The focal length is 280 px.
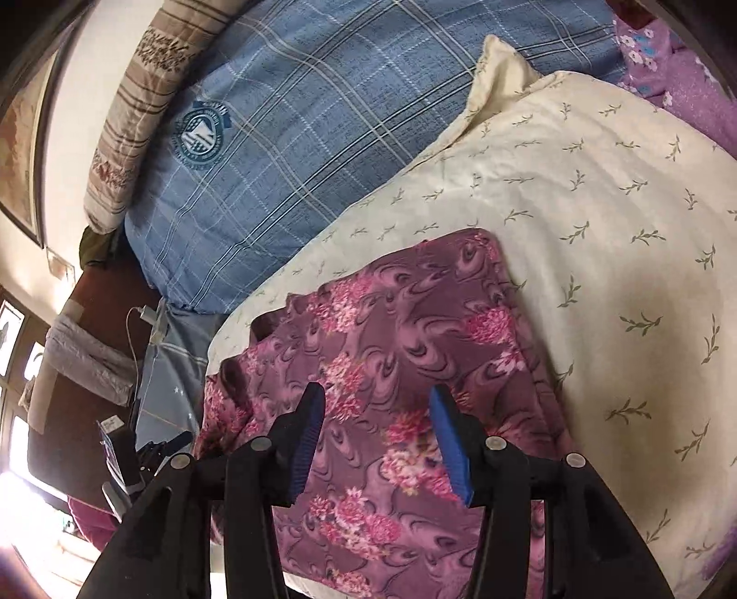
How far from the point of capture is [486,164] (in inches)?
9.04

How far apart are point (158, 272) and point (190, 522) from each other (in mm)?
747

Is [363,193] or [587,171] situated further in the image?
[363,193]

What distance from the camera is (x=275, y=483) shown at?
0.067 m

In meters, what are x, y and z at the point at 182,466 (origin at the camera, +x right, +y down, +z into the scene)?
(-0.057, 0.045, 0.062)

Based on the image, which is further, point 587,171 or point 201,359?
point 201,359

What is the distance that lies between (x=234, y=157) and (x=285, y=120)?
0.115 meters

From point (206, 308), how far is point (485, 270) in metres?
0.648

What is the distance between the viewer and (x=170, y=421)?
47.6 centimetres

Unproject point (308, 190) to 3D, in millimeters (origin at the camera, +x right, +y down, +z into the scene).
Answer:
(-98, -191, 395)

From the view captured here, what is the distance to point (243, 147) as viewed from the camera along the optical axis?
1.200ft

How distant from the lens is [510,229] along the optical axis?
0.184 m

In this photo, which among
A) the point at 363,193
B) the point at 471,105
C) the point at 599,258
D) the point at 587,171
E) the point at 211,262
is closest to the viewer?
the point at 599,258

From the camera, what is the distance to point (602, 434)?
98 mm

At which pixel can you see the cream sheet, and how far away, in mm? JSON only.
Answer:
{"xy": [598, 222], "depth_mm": 136}

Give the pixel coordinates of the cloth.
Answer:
(406,332)

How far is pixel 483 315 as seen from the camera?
154 millimetres

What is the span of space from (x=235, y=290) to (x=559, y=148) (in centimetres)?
60.8

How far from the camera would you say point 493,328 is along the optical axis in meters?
0.147
